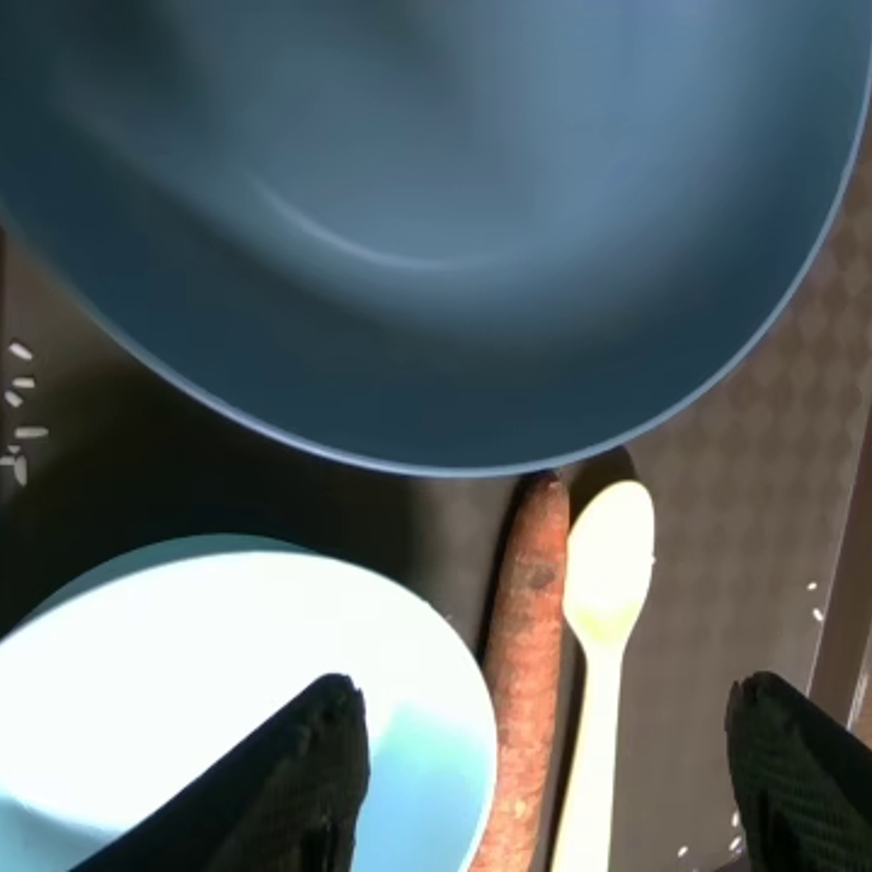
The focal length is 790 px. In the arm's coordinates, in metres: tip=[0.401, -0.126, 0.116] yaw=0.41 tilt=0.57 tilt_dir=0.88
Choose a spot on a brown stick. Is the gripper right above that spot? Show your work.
Brown stick: at (521, 662)
Spot straight below the gripper: (298, 484)
Error right in the image: about 0.053 m
Error up in the image: about -0.053 m
Image right, in the arm's axes = (cos(yaw), sin(yaw)) = (cos(0.41), sin(0.41)) = (0.917, 0.399)
Image up, in the arm's axes = (-sin(yaw), cos(yaw)) = (-0.399, 0.917)
Move = error right * image right + error up * image up = 0.053 * (0.917, 0.399) + (-0.053) * (-0.399, 0.917) = (0.070, -0.027) m
New position = tip + move = (0.401, -0.126) + (0.070, -0.027) = (0.471, -0.153) m
Length of the move = sqrt(0.070^2 + (-0.027)^2) = 0.075 m
Lined up (within 0.02 m)? 0.075 >= 0.02, so no
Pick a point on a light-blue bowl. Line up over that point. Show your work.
Light-blue bowl: at (187, 638)
Spot straight below the gripper: (298, 484)
Error right in the image: about -0.029 m
Error up in the image: about -0.034 m
Image right, in the arm's axes = (cos(yaw), sin(yaw)) = (cos(0.41), sin(0.41)) = (0.917, 0.399)
Image up, in the arm's axes = (-sin(yaw), cos(yaw)) = (-0.399, 0.917)
Move = error right * image right + error up * image up = -0.029 * (0.917, 0.399) + (-0.034) * (-0.399, 0.917) = (-0.013, -0.043) m
New position = tip + move = (0.401, -0.126) + (-0.013, -0.043) = (0.388, -0.169) m
Length of the move = sqrt((-0.013)^2 + (-0.043)^2) = 0.045 m
Lined up already (within 0.02 m)? 0.045 >= 0.02, so no
